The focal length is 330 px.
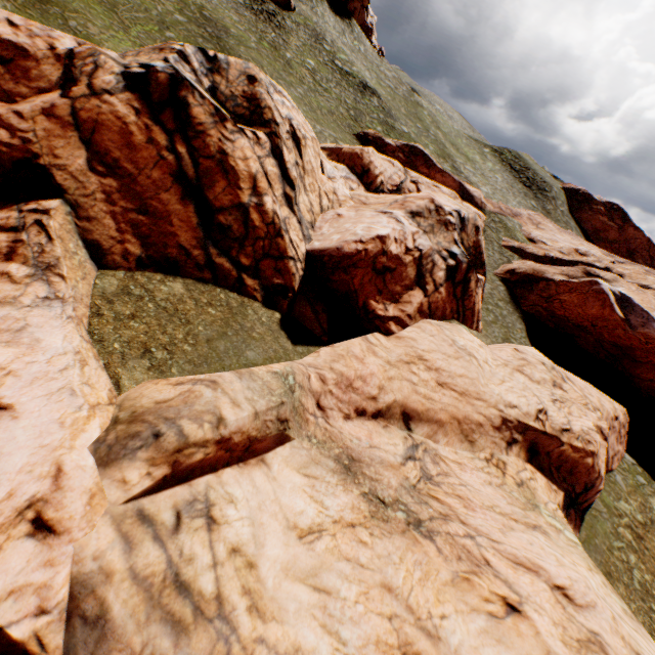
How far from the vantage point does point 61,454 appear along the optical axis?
7.61 meters

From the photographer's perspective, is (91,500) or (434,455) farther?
(434,455)

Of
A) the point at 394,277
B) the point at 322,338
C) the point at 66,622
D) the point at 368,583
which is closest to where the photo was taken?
the point at 66,622

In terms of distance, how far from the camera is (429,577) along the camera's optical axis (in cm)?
886

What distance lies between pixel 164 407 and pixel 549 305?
32118 mm

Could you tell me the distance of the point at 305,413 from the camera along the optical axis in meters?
13.3

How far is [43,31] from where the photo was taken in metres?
13.3

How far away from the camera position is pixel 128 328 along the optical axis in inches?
486

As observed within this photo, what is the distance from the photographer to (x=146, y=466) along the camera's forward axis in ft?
27.6

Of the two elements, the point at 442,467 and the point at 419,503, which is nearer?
the point at 419,503

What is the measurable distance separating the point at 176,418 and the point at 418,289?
14.5 meters

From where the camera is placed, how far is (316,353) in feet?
51.7

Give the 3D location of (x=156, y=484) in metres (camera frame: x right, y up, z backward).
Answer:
(-4.42, -4.05, -8.45)

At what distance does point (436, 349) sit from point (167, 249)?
45.6ft

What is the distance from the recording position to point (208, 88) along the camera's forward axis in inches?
637

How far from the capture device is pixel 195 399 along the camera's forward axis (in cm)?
998

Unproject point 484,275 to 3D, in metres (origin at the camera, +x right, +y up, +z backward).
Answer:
(11.59, 3.81, -24.16)

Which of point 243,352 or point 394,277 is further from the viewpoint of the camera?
point 394,277

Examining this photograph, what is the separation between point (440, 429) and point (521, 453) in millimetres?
4420

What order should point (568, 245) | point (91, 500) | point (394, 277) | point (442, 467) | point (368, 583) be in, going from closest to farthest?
1. point (91, 500)
2. point (368, 583)
3. point (442, 467)
4. point (394, 277)
5. point (568, 245)

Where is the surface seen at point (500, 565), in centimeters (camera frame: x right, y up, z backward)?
(486, -667, -918)

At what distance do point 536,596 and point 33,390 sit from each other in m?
14.1

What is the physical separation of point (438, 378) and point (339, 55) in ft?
167
